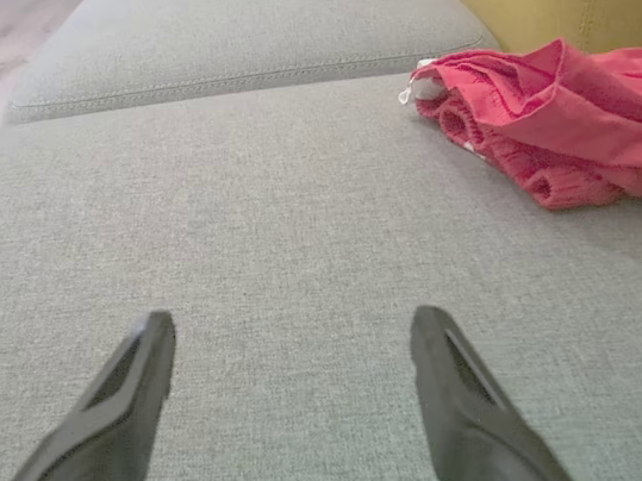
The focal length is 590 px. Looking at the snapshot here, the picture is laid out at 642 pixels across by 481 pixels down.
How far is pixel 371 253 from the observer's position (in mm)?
251

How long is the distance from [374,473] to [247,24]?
22.79 inches

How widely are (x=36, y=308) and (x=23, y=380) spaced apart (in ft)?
0.125

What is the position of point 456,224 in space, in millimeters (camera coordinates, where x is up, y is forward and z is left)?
(7, 266, -60)

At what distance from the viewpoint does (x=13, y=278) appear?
249 millimetres

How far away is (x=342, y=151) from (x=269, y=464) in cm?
19.5

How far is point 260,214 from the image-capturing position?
0.917ft

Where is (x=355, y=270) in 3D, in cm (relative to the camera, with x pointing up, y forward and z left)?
(-1.3, 24.3, -1.4)

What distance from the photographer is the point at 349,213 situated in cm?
27.6

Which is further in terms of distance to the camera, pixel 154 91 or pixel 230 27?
pixel 230 27

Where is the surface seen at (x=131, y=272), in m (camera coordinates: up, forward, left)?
(-0.014, 0.249, 0.082)

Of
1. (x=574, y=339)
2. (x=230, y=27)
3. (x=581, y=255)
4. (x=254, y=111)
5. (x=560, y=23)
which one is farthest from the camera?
(x=230, y=27)

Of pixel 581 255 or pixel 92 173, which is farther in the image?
pixel 92 173

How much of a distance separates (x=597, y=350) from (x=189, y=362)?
0.143m

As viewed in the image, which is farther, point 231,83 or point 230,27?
point 230,27

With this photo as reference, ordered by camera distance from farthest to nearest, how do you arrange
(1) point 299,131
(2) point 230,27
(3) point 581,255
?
(2) point 230,27, (1) point 299,131, (3) point 581,255

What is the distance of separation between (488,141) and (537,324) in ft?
0.336

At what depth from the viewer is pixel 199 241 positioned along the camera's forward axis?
26.4 centimetres

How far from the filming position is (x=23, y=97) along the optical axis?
0.609m

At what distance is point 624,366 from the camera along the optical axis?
20.0cm

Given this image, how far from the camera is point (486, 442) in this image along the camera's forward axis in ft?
0.253

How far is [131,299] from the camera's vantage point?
0.235 metres

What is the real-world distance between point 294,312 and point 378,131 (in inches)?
6.33
